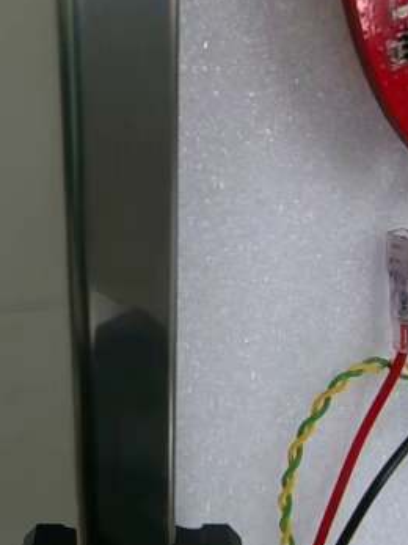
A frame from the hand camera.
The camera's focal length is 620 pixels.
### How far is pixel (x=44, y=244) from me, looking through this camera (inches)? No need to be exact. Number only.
5

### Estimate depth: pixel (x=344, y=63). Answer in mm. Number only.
135

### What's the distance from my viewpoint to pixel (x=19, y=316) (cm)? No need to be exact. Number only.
12

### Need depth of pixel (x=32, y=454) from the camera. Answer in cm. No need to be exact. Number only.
14

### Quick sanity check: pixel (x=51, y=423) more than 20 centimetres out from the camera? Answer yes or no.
no

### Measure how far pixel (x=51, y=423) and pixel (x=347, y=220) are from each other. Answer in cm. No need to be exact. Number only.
8

